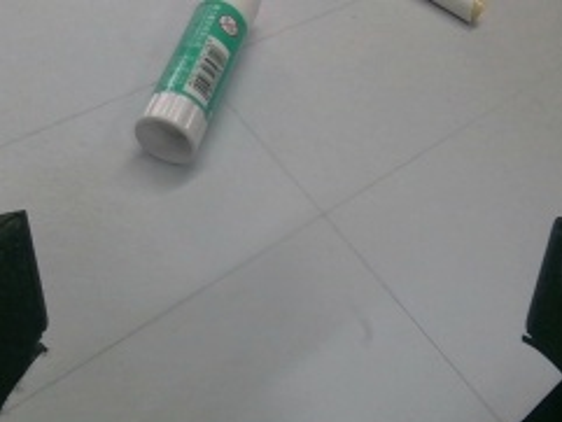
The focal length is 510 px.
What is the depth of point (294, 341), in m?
0.184
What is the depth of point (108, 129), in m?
0.208
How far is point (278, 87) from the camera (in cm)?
23.3
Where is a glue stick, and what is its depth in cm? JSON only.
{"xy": [171, 127], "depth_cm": 18.7}
